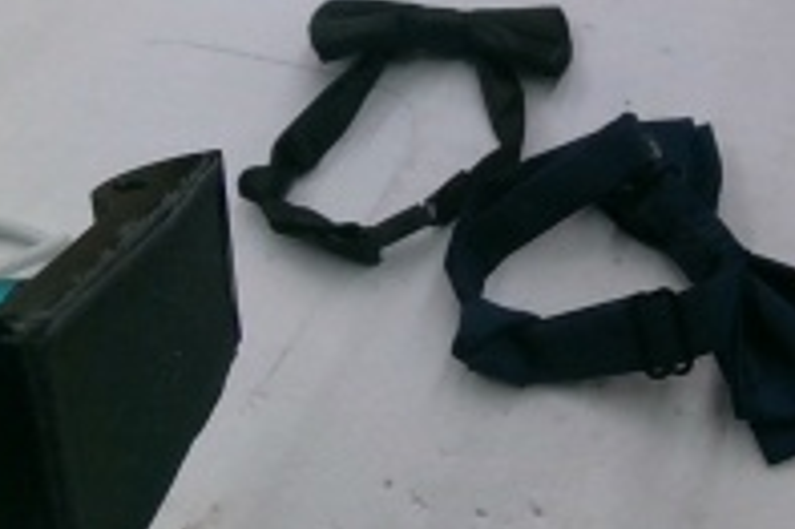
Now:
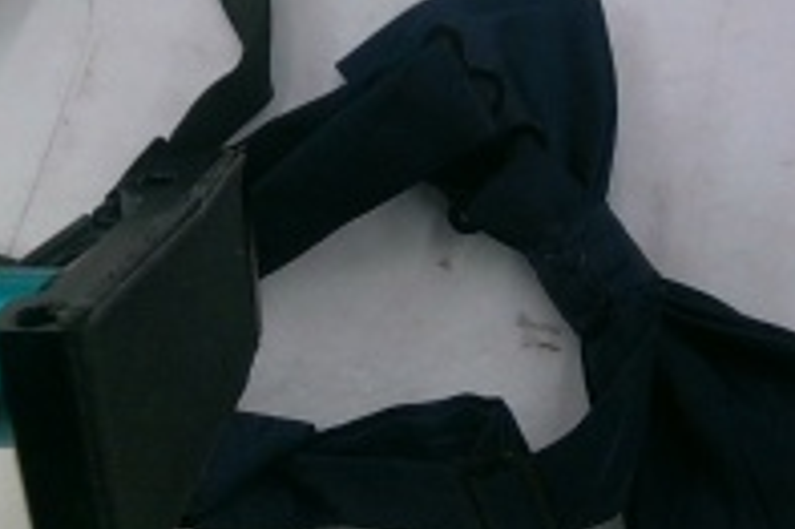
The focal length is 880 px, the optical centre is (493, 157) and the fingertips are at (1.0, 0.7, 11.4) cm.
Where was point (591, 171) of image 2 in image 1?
[707, 193]
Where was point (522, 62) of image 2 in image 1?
[665, 145]
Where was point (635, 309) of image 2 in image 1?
[732, 256]
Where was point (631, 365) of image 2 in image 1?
[730, 273]
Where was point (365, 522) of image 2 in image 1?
[567, 370]
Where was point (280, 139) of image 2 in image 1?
[521, 172]
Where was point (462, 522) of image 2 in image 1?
[629, 358]
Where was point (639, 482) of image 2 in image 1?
[736, 350]
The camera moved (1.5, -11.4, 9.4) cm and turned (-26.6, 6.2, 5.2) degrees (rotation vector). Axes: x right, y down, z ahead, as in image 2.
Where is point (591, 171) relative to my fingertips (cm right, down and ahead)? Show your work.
Match in image 1: (707, 193)
Lens distortion: small
Corrected for the turn = (707, 193) rotated by (26.6, -6.2, -5.2) degrees = (606, -253)
Disparity in y = -253 - 171 = -424 px
Pixels from centre = -253 - 157 = -410 px
Depth = (focal length × move down - pixels from centre × move ahead) / disparity = (880 × (-11.4) - (-410) × 9.4) / (-424) = (-10032 - (-3854)) / (-424) = -6178 / (-424) = 14.6 cm
Right of the camera = (x - centre x) × depth / focal length = (591 - 493) × 14.6 / 880 = 1.6 cm
Down from the camera = (y - centre y) × depth / focal length = (171 - 157) × 14.6 / 880 = 0.2 cm
From the fingertips = (right, down, depth) - fingertips = (1.6, 0.2, 14.6) - (1.0, 0.7, 11.4) = (0.6, -0.5, 3.2) cm
Between the fingers? no
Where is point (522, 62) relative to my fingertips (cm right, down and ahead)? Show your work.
Match in image 1: (665, 145)
Lens distortion: small
Corrected for the turn = (665, 145) rotated by (26.6, -6.2, -5.2) degrees = (560, -309)
Disparity in y = -309 - 62 = -371 px
Pixels from centre = -309 - 157 = -466 px
Depth = (focal length × move down - pixels from centre × move ahead) / disparity = (880 × (-11.4) - (-466) × 9.4) / (-371) = (-10032 - (-4380.4)) / (-371) = -5651.6 / (-371) = 15.2 cm
Right of the camera = (x - centre x) × depth / focal length = (522 - 493) × 15.2 / 880 = 0.5 cm
Down from the camera = (y - centre y) × depth / focal length = (62 - 157) × 15.2 / 880 = -1.6 cm
From the fingertips = (right, down, depth) - fingertips = (0.5, -1.6, 15.2) - (1.0, 0.7, 11.4) = (-0.5, -2.3, 3.8) cm
Between the fingers? no
